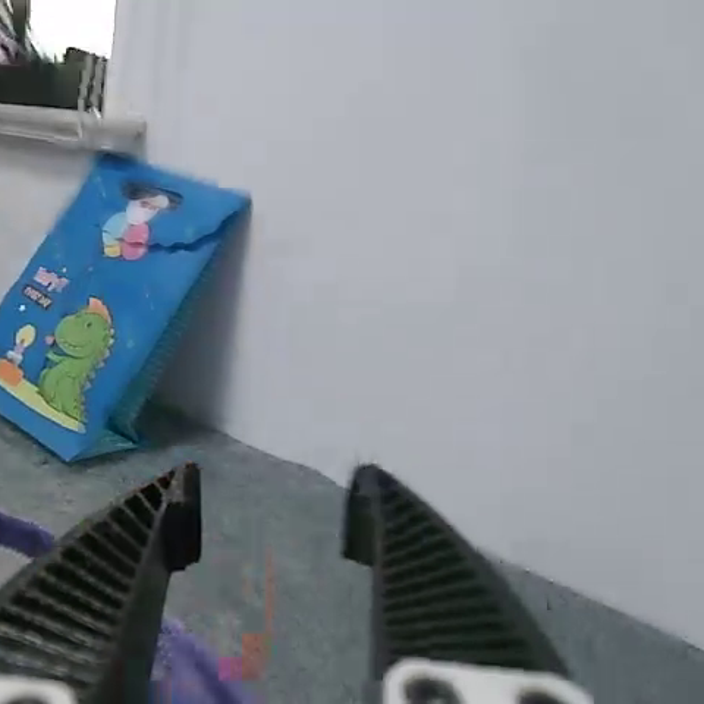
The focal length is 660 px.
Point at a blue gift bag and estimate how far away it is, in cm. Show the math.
Pixel: (68, 358)
Edges: (28, 431), (198, 181)
Size in pixels = √((198 − 28)² + (431 − 181)²) = 302 px
Physical size ≈ 27.4 cm
Depth = focal length × physical size / size in pixels = 660 × 27.4 / 302 = 59.9 cm
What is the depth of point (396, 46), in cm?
49.9
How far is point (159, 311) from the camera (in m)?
0.568
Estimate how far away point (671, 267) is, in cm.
39.9
